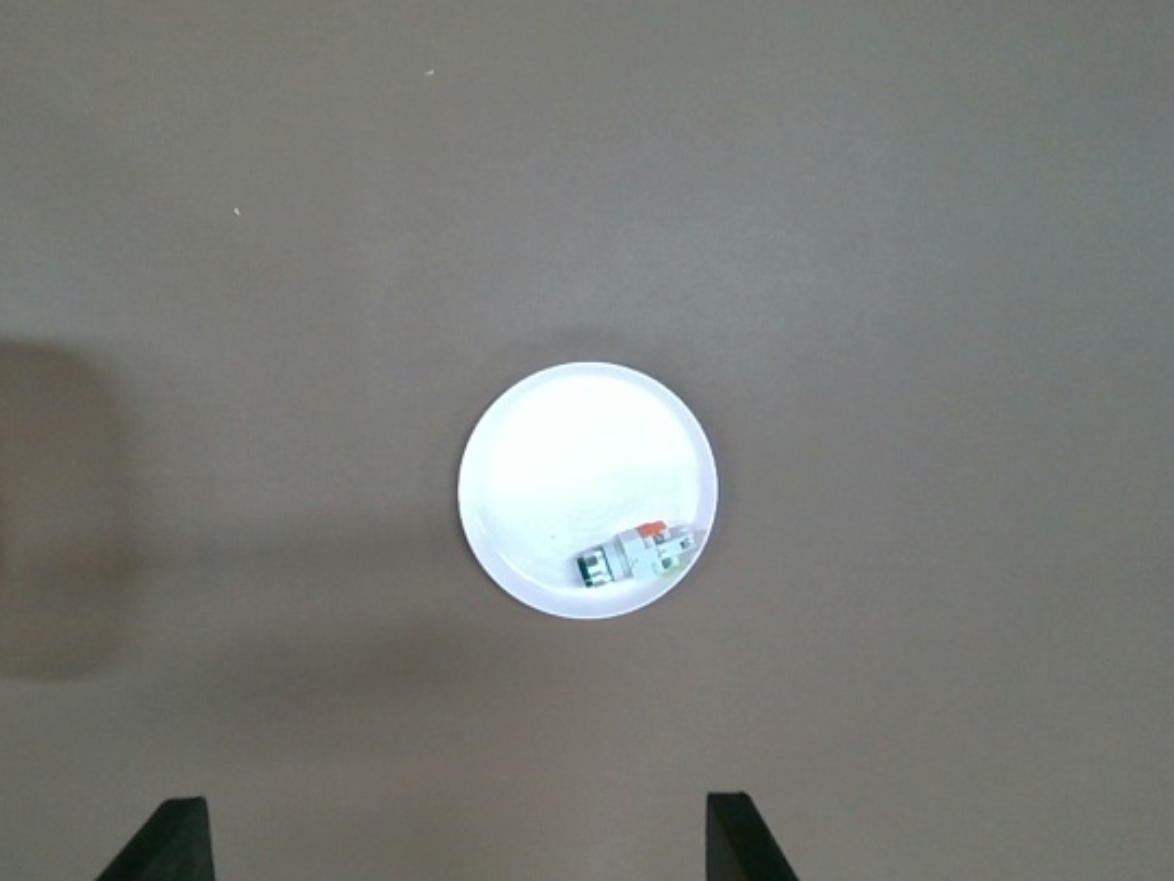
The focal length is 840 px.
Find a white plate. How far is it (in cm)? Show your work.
Position in the image: (584, 452)
Edge pixels: (458, 490), (717, 490)
Size in pixels = 717 - 458 = 259 px
Actual size: about 18.6 cm
Depth = focal length * actual size / size in pixels = 840 * 18.6 / 259 = 60.3 cm
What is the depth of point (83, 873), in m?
0.667
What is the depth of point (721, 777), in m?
0.643
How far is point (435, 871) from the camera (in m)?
0.660
